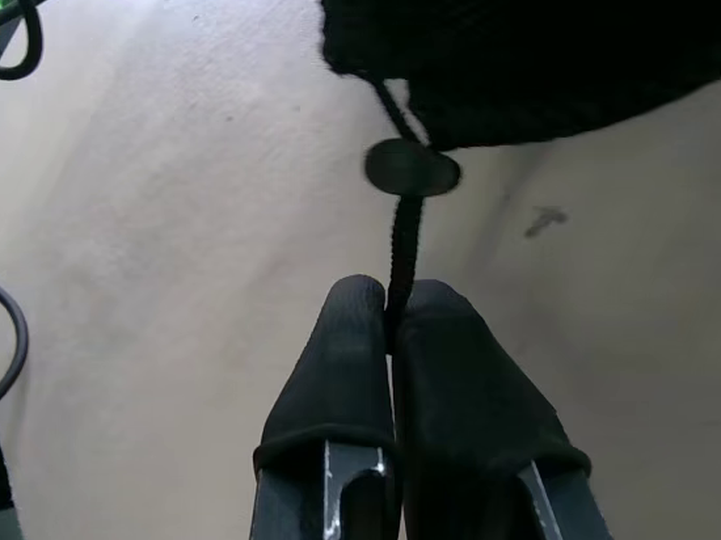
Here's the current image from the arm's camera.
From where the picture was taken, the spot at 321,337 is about 2.9 inches away.
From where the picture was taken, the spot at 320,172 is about 5.8 inches away.
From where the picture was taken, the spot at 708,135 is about 3.4 inches away.
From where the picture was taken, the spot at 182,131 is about 8.1 inches away.
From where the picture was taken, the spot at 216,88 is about 7.9 inches away.
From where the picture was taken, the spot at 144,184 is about 8.3 inches away.
